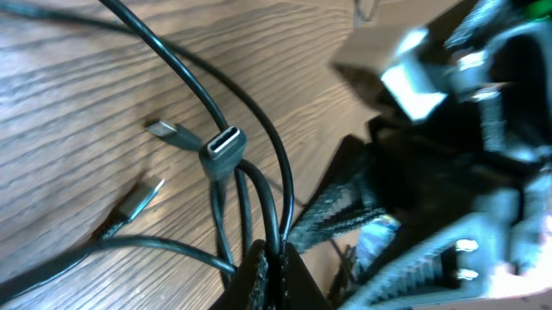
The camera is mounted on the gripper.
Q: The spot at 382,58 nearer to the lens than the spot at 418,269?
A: Yes.
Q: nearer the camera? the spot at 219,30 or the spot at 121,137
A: spot at 121,137
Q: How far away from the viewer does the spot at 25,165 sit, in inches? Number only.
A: 4.6
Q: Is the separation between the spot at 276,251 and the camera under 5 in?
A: Yes.
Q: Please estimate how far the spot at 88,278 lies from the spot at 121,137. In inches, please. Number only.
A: 2.9
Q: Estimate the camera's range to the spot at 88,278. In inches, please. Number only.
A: 5.6
